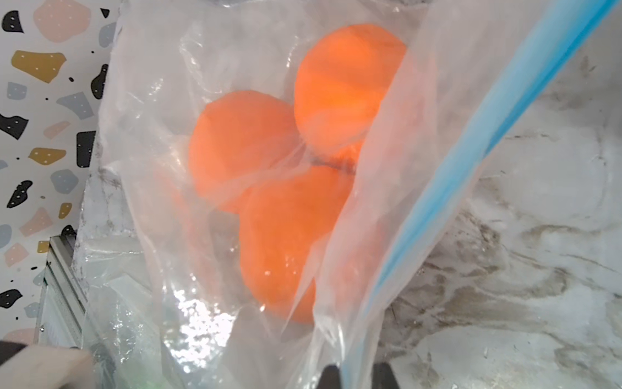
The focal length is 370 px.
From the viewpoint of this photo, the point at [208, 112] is 21 centimeters away.
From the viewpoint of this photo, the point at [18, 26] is 50 centimeters away.
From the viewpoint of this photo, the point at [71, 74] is 56 centimeters away.
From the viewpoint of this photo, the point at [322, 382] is 9 centimeters away.
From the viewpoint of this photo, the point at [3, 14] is 49 centimeters away.
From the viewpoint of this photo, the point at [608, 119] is 15 centimeters away.
